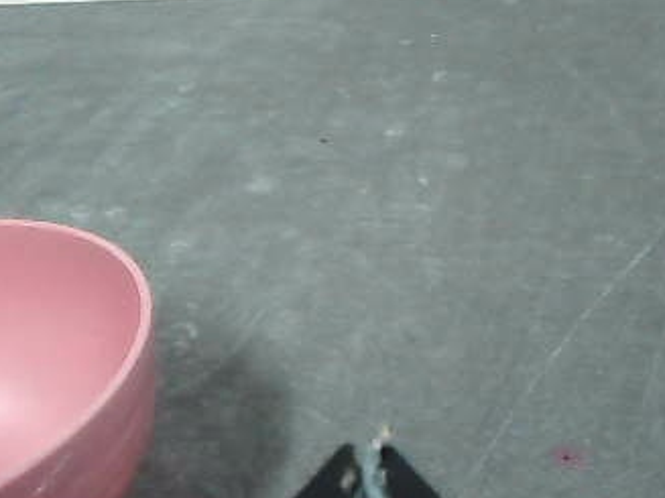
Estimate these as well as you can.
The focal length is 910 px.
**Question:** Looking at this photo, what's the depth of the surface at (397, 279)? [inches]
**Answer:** 15.3 in or so.

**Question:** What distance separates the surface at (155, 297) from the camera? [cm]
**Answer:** Its depth is about 39.6 cm.

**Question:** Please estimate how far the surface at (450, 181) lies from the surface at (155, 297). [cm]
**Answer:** My estimate is 15.8 cm.

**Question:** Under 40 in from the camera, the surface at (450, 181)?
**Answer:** yes

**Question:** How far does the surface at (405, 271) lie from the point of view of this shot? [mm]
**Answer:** 392 mm, roughly.

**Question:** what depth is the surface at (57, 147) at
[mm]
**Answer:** Around 546 mm.

